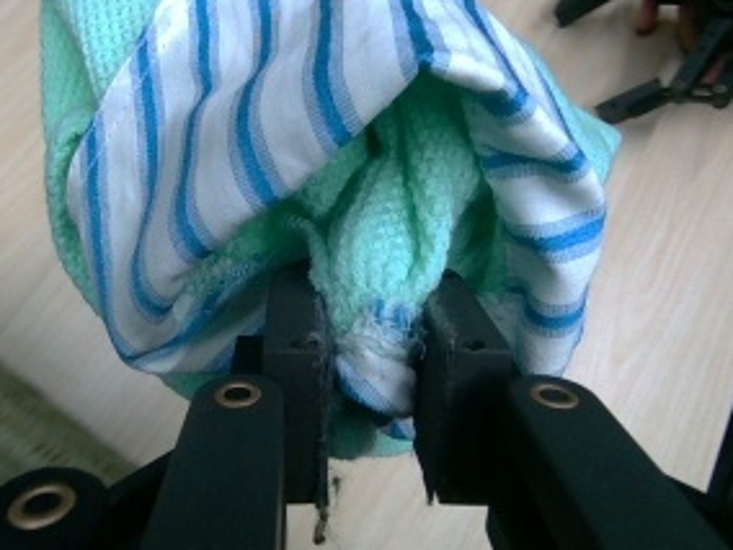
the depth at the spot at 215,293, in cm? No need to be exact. Somewhere near 10cm.
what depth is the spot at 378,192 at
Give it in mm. It's 93mm away.
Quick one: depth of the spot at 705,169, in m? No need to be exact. Somewhere near 0.40m.
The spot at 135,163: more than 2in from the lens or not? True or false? True.
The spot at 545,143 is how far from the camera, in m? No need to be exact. Depth: 0.08m.
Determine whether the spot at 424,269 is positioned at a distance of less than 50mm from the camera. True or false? False.
